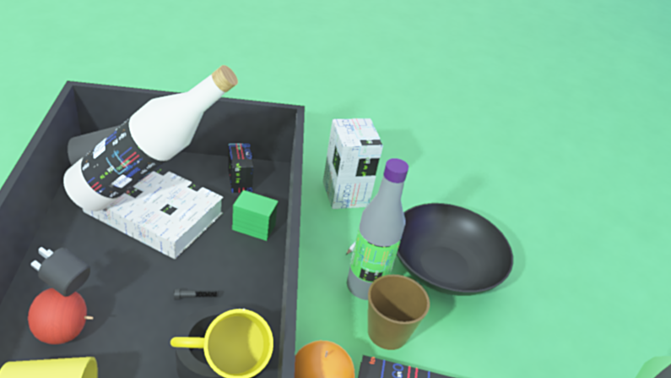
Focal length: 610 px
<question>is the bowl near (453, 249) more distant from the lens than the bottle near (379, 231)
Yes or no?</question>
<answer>Yes.</answer>
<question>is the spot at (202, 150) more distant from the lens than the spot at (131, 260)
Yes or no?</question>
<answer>Yes.</answer>
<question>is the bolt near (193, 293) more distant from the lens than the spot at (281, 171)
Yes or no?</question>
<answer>No.</answer>
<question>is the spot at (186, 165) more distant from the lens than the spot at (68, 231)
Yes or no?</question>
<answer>Yes.</answer>
